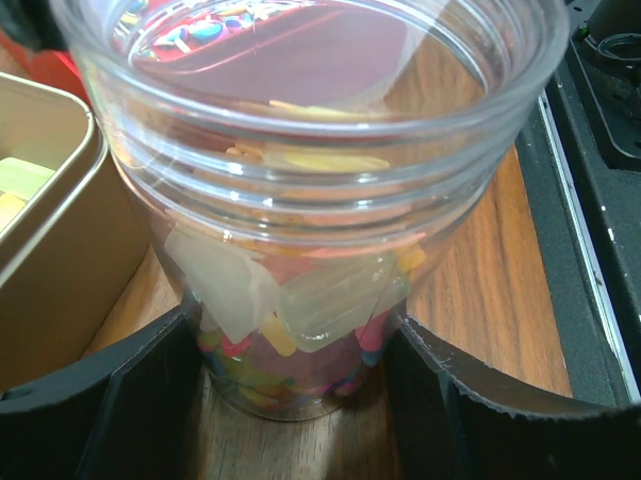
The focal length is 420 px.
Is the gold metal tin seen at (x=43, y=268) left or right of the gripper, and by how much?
I'd say 0.066 metres to the left.
